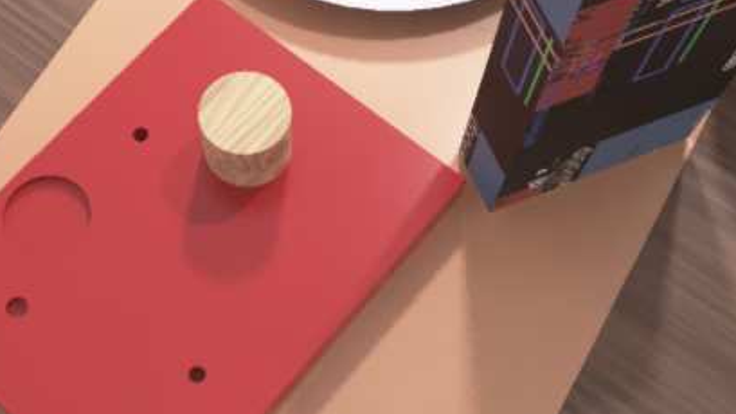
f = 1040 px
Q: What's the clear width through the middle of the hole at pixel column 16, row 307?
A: roughly 9 mm
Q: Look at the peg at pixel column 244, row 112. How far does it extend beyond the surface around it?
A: roughly 30 mm
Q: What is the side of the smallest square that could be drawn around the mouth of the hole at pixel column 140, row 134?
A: roughly 7 mm
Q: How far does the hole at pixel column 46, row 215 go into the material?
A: roughly 4 mm
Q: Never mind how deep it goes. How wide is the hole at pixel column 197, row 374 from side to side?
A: roughly 7 mm
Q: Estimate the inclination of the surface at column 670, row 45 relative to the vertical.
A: roughly 0°
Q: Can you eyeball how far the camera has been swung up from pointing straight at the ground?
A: roughly 24°
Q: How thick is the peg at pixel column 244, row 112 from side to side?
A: roughly 38 mm
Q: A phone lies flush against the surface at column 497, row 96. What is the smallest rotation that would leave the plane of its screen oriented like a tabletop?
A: roughly 90°
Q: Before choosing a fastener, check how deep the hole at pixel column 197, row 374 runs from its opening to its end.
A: roughly 8 mm
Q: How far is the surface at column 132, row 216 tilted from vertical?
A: roughly 90°
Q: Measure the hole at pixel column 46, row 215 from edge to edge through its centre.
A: roughly 38 mm
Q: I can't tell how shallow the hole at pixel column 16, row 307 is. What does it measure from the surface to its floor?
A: roughly 5 mm
